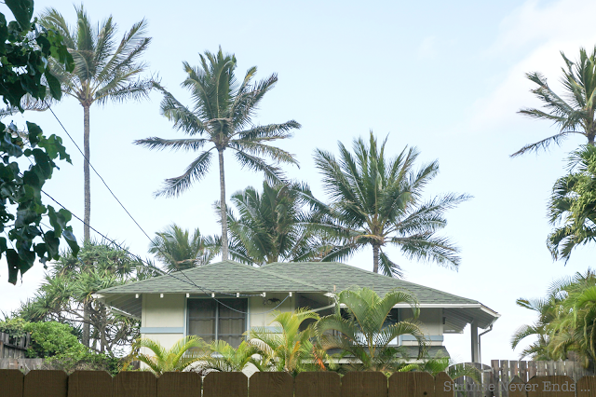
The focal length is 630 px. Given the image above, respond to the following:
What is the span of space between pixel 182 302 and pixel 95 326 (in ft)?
46.9

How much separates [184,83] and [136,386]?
34.1 metres

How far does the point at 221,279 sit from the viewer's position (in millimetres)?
18281

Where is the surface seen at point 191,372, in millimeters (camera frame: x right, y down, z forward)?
(-537, 875, 3162)

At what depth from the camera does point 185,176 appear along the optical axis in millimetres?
36094

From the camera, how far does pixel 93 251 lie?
3195 centimetres

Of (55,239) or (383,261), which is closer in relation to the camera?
(55,239)

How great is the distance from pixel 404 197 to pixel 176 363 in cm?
1933

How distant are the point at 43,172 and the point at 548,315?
61.8 feet

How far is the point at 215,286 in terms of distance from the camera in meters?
17.5

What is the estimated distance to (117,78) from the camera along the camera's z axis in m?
37.7

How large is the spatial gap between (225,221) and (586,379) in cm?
3182

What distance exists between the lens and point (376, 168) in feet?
106

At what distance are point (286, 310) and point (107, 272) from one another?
15.5 m

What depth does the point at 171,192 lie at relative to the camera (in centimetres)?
3594

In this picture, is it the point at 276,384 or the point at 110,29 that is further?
the point at 110,29

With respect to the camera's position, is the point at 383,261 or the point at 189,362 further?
the point at 383,261

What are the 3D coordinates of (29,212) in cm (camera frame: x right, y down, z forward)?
(-139, 7, 325)

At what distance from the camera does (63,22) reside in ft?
121

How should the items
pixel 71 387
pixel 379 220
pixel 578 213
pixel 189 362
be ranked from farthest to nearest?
1. pixel 379 220
2. pixel 578 213
3. pixel 189 362
4. pixel 71 387

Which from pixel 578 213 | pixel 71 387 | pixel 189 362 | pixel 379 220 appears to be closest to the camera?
pixel 71 387

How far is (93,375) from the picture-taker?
317cm

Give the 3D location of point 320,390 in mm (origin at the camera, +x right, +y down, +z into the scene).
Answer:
(115, 962, 3154)
